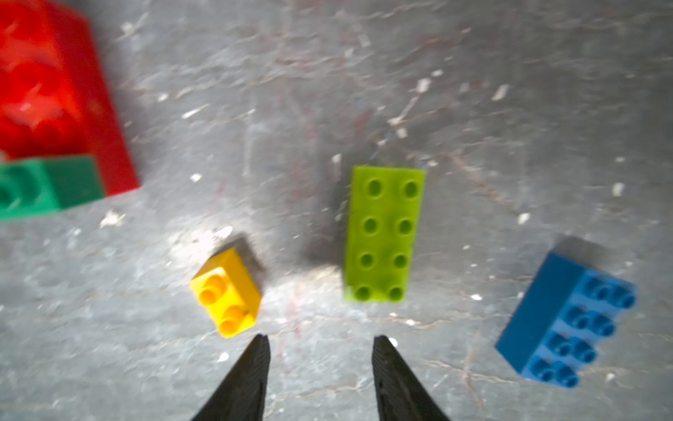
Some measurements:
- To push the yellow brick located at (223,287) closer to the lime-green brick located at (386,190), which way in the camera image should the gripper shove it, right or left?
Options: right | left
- right
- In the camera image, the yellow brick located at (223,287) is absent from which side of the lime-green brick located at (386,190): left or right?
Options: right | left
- right
